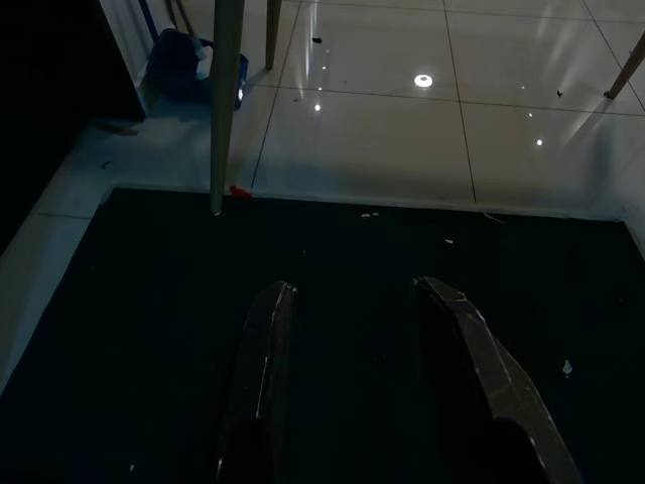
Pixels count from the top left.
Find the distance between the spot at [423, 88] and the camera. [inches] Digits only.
50.0
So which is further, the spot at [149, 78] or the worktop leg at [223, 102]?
spot at [149, 78]
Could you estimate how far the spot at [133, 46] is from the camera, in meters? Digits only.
1.067
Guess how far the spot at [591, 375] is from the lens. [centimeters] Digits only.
78.0
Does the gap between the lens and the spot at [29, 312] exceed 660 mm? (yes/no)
yes
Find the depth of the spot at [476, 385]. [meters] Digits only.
0.072
